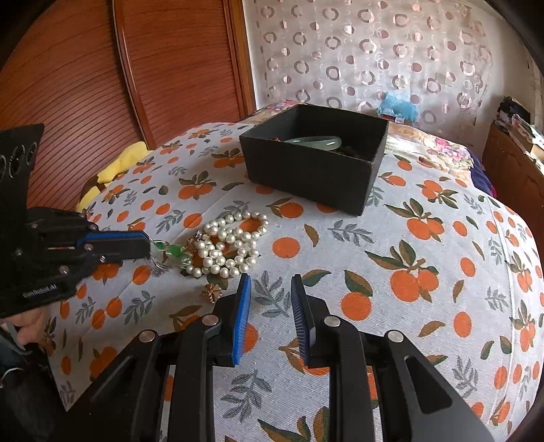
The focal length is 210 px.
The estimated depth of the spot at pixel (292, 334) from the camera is 11.9 cm.
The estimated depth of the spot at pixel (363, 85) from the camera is 144.1 cm.
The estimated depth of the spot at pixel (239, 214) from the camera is 19.0 cm.
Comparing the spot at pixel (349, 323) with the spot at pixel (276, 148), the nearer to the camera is the spot at pixel (349, 323).
